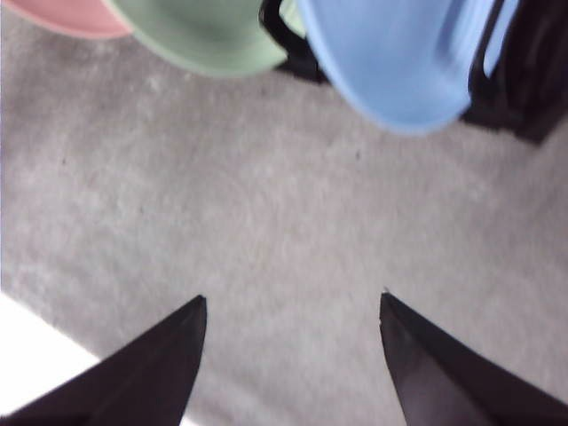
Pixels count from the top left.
Of the surface at (341, 368) and the blue plate @ (390, 63), nearest the camera position is the blue plate @ (390, 63).
Of the two, the surface at (145, 305) and the surface at (398, 67), the farther is the surface at (145, 305).
Straight-line distance, the surface at (341, 368) to the blue plate @ (390, 63): 21.6 cm.
The distance between the lens and the surface at (549, 354) is 25.9 cm.
The depth of the surface at (314, 33) is 18.2 cm.
The range from the camera to the surface at (540, 77) is 26.0 cm.
